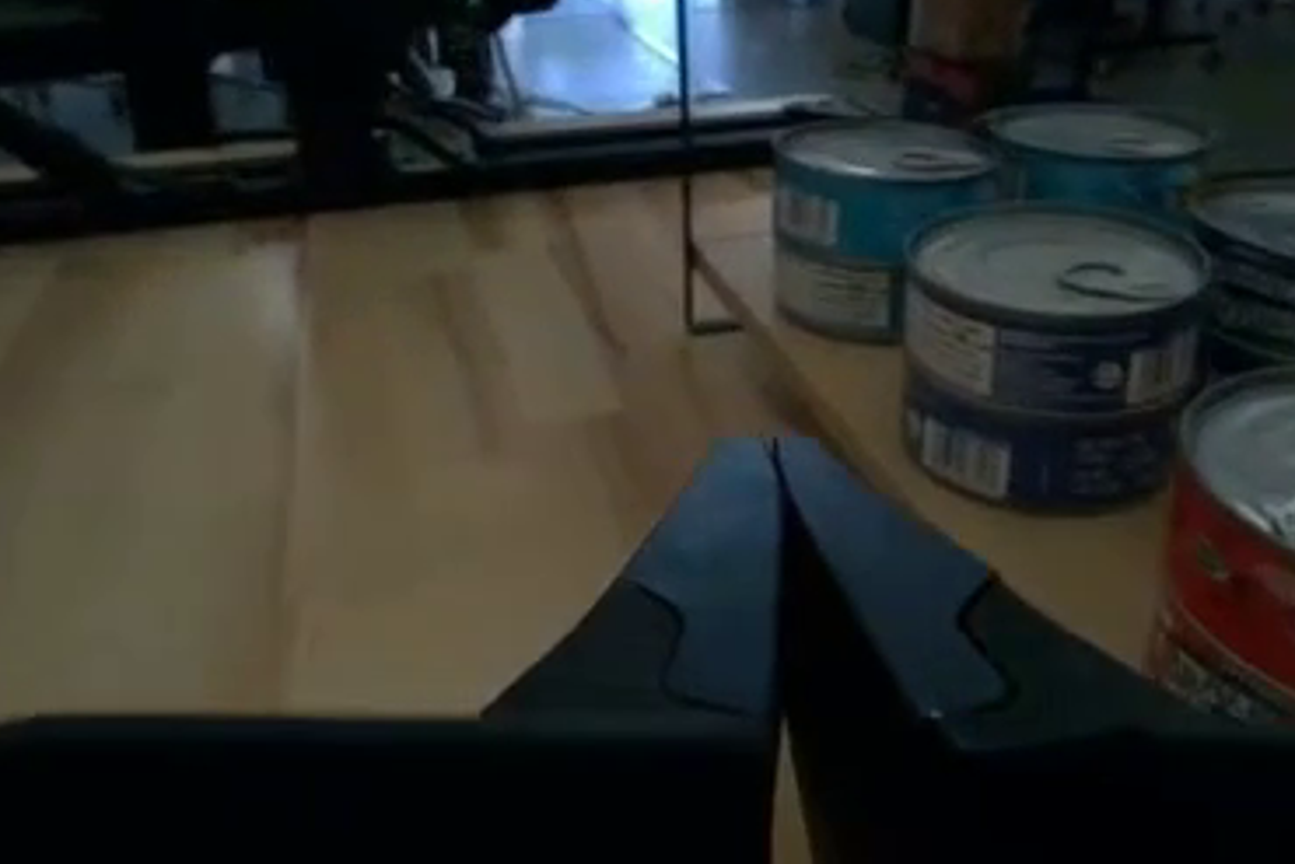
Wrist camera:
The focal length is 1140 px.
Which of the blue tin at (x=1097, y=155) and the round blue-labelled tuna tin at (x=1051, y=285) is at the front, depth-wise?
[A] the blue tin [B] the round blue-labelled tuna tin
[B]
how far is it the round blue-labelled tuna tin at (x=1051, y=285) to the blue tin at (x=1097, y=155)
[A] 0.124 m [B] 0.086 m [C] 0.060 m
[A]
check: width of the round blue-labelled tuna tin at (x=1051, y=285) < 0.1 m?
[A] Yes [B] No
[A]
